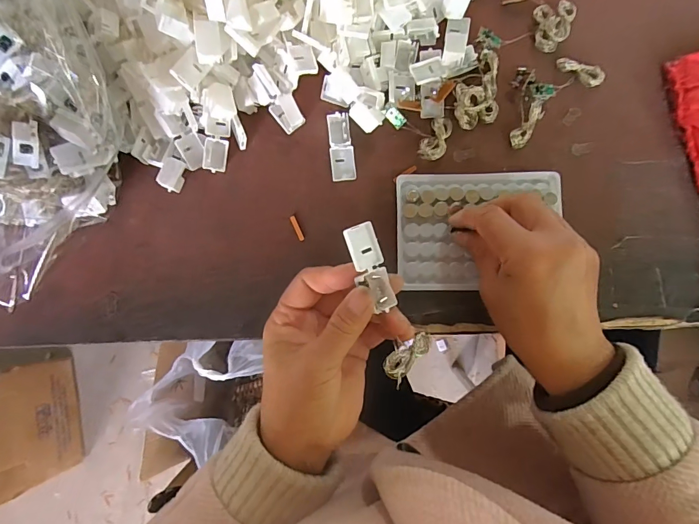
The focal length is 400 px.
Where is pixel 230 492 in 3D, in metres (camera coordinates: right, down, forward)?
(-0.075, 0.146, 0.256)

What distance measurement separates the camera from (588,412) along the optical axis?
238mm

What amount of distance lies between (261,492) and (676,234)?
1.181ft

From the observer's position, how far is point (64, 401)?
0.997 m

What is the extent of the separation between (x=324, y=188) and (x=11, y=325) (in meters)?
0.287

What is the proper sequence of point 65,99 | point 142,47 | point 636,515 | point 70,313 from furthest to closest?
point 70,313 > point 142,47 > point 65,99 > point 636,515

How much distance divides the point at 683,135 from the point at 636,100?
46mm

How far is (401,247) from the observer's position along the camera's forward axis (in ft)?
1.071

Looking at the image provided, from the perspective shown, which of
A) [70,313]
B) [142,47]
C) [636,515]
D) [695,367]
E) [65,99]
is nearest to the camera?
[636,515]

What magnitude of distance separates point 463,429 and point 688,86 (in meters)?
0.341

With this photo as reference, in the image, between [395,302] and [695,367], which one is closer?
[395,302]

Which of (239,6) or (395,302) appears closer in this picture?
(395,302)

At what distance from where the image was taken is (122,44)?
303 millimetres

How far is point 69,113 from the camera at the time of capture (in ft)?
0.907

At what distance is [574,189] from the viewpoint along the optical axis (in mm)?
324

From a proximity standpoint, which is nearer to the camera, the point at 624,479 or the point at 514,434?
the point at 624,479

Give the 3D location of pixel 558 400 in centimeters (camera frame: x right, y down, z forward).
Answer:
(13.3, 8.8, 25.6)

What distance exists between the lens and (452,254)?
322 mm

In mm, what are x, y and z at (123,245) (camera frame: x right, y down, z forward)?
(-194, -14, 346)

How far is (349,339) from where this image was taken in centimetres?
24.5

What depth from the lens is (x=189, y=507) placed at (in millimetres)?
272

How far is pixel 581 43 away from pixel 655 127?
92 millimetres

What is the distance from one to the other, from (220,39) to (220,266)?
0.174 meters
